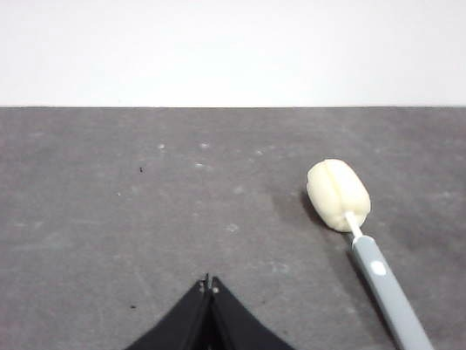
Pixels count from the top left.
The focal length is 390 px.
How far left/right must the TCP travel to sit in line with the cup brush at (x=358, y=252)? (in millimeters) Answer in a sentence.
Relative to the jaws, the side-to-side position of the cup brush at (x=358, y=252) is 128 millimeters to the right.
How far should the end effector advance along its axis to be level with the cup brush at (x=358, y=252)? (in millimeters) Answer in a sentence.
The approach depth from the fingertips to the cup brush at (x=358, y=252) is about 190 millimeters.
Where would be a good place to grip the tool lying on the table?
Grip it by its long handle, away from the soft-looking head.
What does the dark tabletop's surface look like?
Mottled, with small specks
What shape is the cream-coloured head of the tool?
It is a rounded, barrel-like shape.
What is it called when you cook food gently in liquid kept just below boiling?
Simmering
